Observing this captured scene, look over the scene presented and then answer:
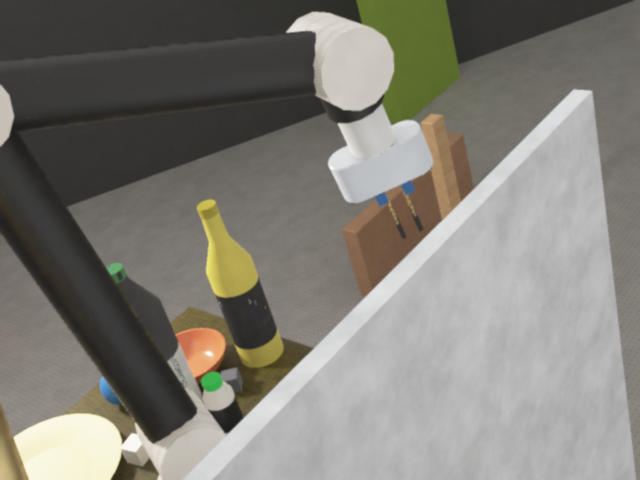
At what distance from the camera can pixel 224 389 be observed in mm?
1379

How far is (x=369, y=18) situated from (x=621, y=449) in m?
2.674

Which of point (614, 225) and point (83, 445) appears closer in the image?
point (83, 445)

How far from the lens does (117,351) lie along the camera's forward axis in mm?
1136

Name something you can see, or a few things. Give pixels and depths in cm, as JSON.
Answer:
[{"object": "cube", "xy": [134, 451], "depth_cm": 139.7}, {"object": "bottle", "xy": [221, 402], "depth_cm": 137.3}]

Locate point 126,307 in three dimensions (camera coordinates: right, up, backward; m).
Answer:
(-0.239, -0.084, -1.139)

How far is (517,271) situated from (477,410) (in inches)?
5.42

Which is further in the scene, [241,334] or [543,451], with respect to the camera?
[241,334]

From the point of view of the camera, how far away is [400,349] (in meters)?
0.755

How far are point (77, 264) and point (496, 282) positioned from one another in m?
0.495

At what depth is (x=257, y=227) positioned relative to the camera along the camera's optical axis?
341.7cm

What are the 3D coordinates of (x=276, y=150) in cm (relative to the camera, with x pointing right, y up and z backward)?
(-18.5, 38.1, -392.5)

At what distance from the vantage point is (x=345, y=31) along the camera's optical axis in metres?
1.079

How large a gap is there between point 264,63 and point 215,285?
19.33 inches

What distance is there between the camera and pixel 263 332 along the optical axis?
1.511m

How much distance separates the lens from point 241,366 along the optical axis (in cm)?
155.6

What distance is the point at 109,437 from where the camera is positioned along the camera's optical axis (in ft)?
4.802

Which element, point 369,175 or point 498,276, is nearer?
point 498,276
